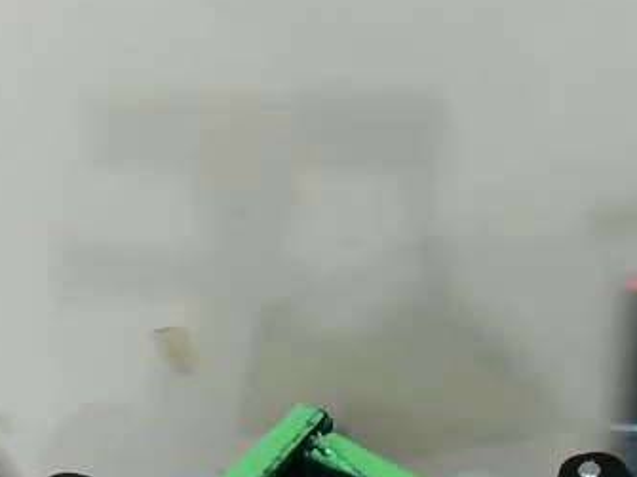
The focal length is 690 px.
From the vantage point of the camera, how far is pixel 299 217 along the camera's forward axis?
0.485 feet

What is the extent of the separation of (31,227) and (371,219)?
3.12 inches

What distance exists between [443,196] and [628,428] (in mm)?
71

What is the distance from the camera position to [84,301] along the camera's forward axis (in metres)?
0.155

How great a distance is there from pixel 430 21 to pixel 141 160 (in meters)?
0.070

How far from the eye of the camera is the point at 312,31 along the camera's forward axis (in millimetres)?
142

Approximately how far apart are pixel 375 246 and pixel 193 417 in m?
0.059

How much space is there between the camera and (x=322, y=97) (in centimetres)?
14.4

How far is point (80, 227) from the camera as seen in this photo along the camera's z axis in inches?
6.00

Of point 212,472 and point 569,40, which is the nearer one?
point 569,40

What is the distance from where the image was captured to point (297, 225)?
0.148 metres

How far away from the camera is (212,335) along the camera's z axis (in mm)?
153

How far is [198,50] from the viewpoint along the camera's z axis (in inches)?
5.68

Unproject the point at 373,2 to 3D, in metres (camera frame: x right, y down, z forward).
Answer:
(0.012, -0.050, 0.140)

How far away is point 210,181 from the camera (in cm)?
14.8

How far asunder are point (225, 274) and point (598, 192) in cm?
8.4

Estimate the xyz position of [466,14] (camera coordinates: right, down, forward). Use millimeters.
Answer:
(32, -47, 139)

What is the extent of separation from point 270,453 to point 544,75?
0.095 metres

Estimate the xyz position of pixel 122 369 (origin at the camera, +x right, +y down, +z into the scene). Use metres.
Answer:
(-0.046, 0.031, 0.157)
